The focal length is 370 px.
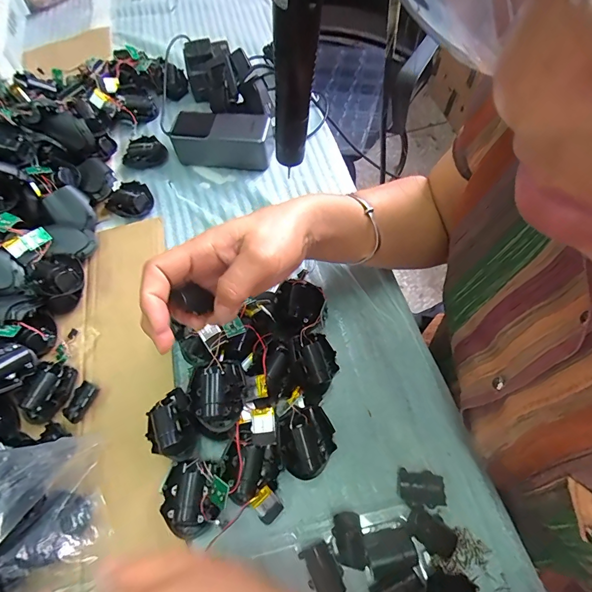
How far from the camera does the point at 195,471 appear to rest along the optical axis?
0.33m

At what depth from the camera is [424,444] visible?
1.123 feet

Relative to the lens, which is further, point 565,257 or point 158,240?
point 158,240

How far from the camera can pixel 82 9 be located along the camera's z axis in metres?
0.73

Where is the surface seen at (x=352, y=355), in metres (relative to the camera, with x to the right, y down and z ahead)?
(0.059, 0.062, 0.383)

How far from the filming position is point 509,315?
239 millimetres

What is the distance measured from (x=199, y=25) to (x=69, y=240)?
47.7cm

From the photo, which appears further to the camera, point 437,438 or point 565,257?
point 437,438

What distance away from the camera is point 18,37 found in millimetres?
677

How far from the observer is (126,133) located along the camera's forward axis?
0.56 metres

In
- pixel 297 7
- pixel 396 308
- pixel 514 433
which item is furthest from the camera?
pixel 396 308

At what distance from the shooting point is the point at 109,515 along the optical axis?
1.056ft

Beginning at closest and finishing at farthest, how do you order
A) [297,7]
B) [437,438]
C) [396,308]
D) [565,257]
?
[565,257], [297,7], [437,438], [396,308]

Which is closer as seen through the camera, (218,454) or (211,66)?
(218,454)

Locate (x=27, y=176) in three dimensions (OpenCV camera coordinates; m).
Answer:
(-0.328, -0.146, 0.453)

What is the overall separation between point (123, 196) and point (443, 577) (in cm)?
51.4

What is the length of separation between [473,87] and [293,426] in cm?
151.3

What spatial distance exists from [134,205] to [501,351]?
441 mm

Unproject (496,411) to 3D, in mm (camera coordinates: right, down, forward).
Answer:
(138, 80, 255)

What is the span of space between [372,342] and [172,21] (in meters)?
0.69

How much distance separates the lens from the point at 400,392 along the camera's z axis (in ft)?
1.20

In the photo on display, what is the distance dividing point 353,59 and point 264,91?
0.70 metres

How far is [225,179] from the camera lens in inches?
19.86
